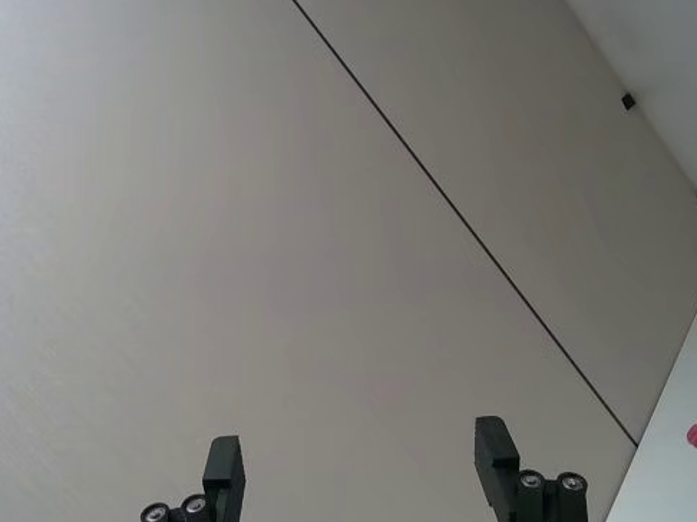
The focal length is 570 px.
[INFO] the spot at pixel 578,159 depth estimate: 27.2 inches
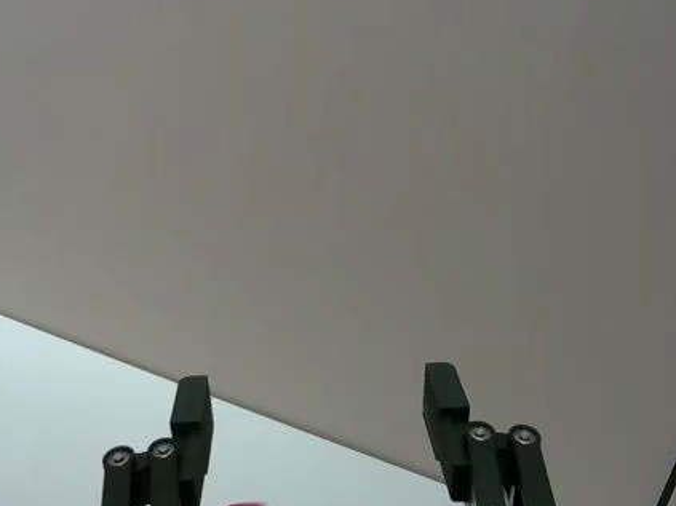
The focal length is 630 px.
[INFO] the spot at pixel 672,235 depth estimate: 11.5 inches
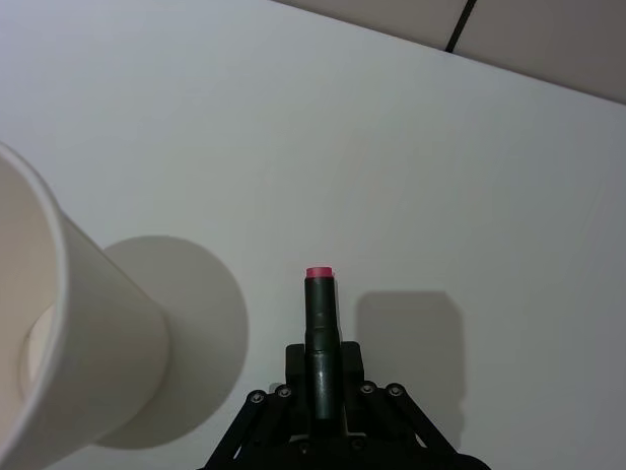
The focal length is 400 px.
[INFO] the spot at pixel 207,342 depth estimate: 7.7 inches
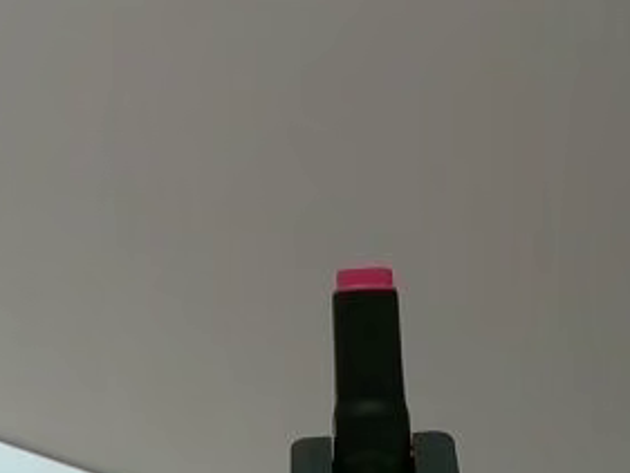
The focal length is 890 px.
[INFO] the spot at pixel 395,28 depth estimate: 12.6 inches
